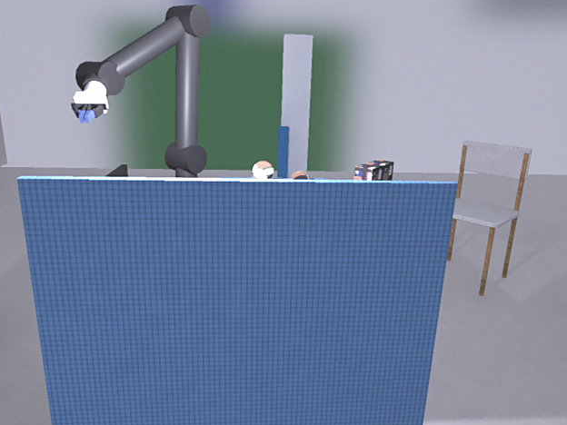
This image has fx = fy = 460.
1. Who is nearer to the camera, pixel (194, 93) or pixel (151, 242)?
pixel (151, 242)
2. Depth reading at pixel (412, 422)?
approx. 4.0 feet
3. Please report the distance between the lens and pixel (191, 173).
approx. 5.1 feet
